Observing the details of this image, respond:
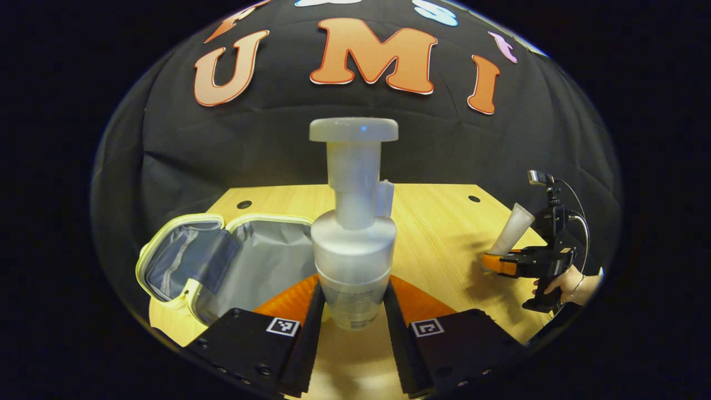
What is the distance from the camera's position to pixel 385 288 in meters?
0.111

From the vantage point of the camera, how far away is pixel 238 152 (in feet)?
1.632

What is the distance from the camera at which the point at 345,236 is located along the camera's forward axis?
0.085m

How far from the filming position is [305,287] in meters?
0.114

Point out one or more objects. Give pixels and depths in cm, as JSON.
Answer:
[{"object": "suitcase", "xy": [221, 261], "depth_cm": 25.7}, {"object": "pump bottle", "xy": [353, 222], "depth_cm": 8.5}]

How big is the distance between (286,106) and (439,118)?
50.5 cm

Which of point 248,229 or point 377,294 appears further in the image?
point 248,229

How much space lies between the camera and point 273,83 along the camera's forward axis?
0.363 meters

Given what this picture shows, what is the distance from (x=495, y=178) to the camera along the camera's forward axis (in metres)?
0.691

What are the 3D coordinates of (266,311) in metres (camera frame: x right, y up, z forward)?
(-0.052, -0.072, 0.076)

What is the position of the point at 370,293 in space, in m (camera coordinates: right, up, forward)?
(0.010, -0.063, 0.096)

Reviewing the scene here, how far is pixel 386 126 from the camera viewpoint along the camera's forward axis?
0.213 feet

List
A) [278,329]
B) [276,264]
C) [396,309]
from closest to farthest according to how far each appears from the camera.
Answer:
[278,329], [396,309], [276,264]

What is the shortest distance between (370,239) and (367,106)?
1.734ft

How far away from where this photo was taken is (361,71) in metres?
0.382

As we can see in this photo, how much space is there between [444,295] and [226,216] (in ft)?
2.026

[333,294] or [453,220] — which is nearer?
[333,294]

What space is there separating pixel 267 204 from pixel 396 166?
471 mm
